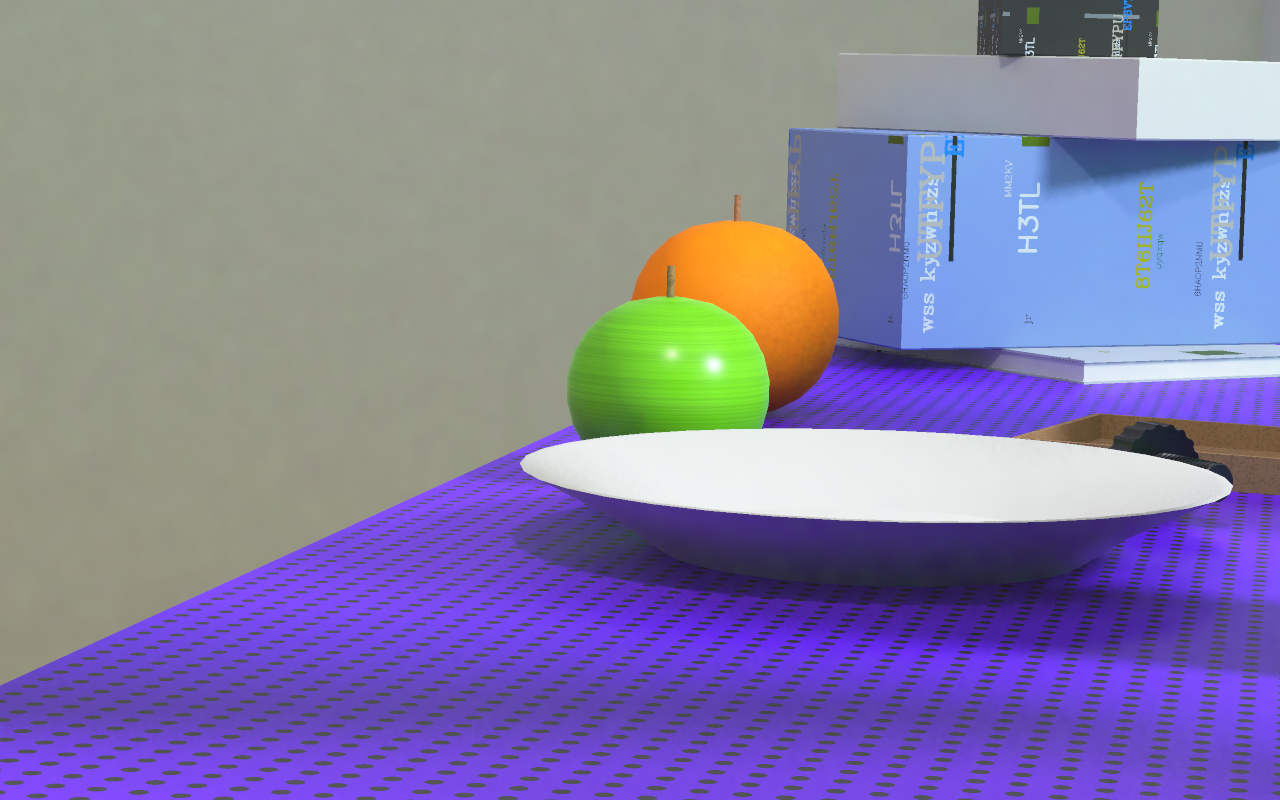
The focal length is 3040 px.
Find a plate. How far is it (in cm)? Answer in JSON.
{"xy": [875, 492], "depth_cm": 90.5}
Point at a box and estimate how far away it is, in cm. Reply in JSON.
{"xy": [1040, 238], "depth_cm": 137.3}
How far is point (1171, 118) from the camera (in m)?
1.347
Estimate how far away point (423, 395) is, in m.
4.404
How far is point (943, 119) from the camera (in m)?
1.417
